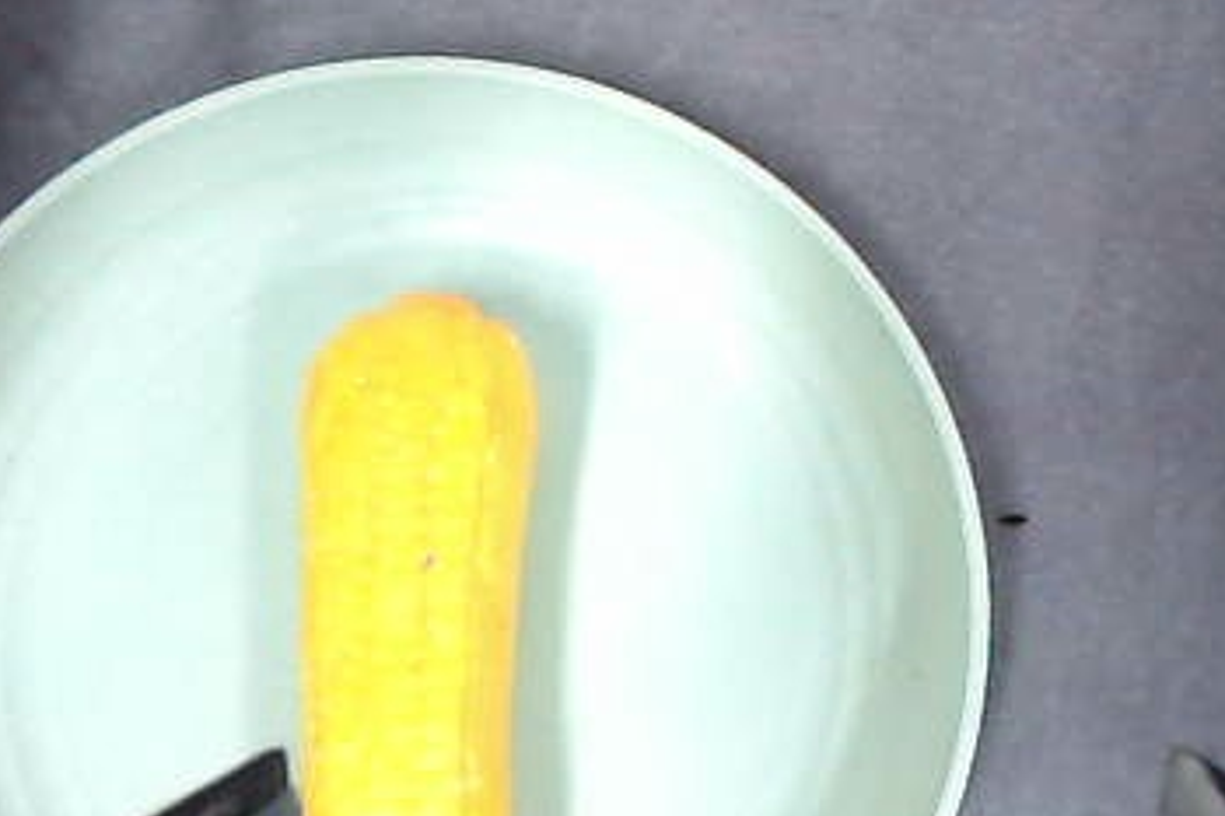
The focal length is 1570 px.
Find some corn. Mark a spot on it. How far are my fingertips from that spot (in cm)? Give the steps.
Where the fingertips would meet: at (733, 790), depth ≈ 13.4 cm
Corn: at (421, 393), depth ≈ 26.3 cm
Forward = object depth − fingertip depth = 26.3 − 13.4 = 12.9 cm
Right of the fingertips ≈ -5.2 cm
Down from the fingertips ≈ -4.1 cm
Distance = √(forward² + right² + down²) = √(12.9² + (-5.2)² + (-4.1)²) = 14.5 cm
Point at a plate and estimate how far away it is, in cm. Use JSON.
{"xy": [50, 639], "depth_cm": 28.8}
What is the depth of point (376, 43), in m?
0.319
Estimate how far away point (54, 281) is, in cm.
28.6
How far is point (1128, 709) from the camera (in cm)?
29.8
